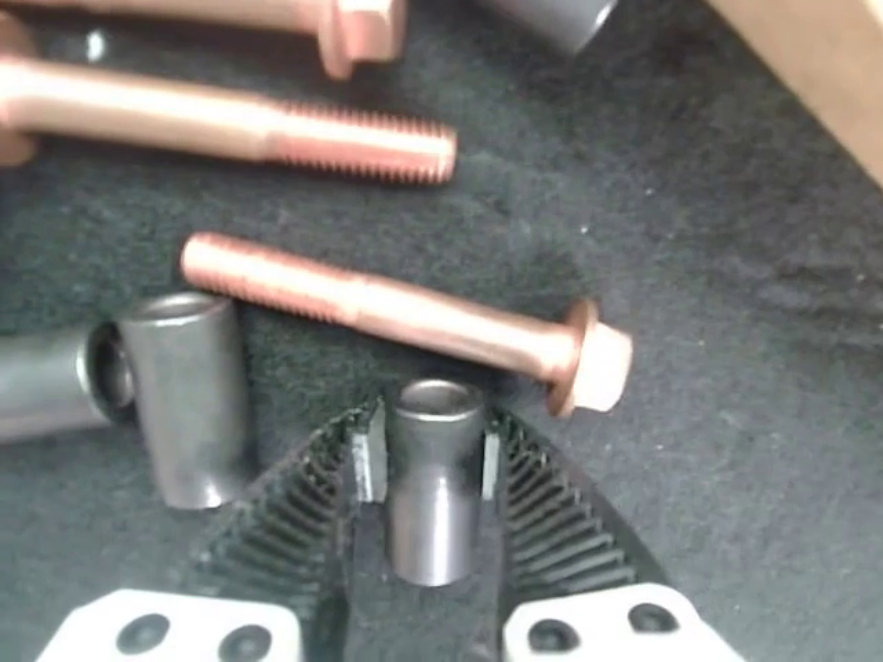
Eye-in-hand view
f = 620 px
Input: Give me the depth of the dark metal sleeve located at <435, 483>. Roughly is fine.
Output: 5 in
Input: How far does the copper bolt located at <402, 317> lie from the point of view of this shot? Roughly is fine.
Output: 5 in
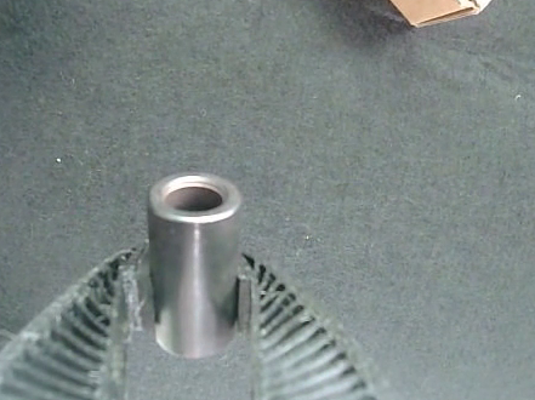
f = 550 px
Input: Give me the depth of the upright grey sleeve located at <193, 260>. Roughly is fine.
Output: 4 in
